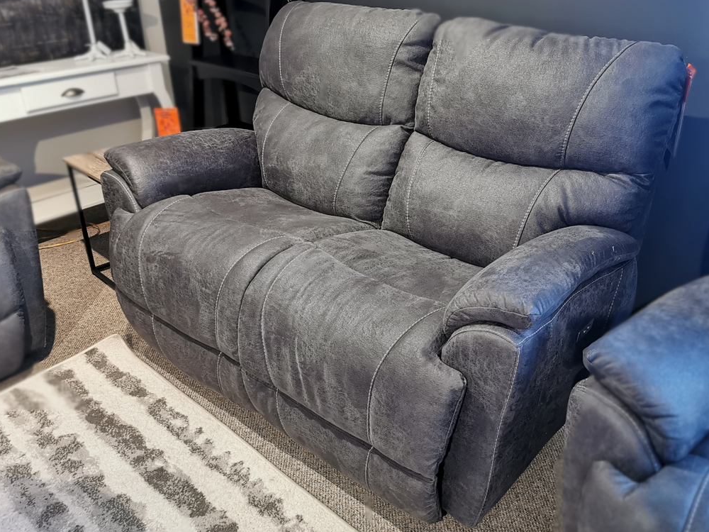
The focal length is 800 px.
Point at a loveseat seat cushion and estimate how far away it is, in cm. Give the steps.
Pixel: (208, 254)
Edges: (118, 287), (361, 223)
Span in pixels = sqrt((361 - 118)**2 + (287 - 223)**2) = 251 px
Actual span ~ 62.9 cm
Depth = focal length * actual span / span in pixels = 800 * 62.9 / 251 = 200.5 cm
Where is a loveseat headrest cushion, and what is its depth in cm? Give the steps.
Pixel: (348, 59)
Edges: (261, 53), (423, 65)
Span in pixels = sqrt((423 - 261)**2 + (65 - 53)**2) = 162 px
Actual span ~ 45.4 cm
Depth = focal length * actual span / span in pixels = 800 * 45.4 / 162 = 224.2 cm
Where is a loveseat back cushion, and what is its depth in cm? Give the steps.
Pixel: (531, 135)
Edges: (391, 189), (684, 79)
Span in pixels = sqrt((684 - 391)**2 + (189 - 79)**2) = 313 px
Actual span ~ 74.7 cm
Depth = focal length * actual span / span in pixels = 800 * 74.7 / 313 = 190.9 cm
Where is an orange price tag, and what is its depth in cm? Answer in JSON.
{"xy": [188, 18], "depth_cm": 306.3}
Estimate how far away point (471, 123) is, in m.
1.985
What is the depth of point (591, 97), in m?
1.823
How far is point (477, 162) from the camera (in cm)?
199.4
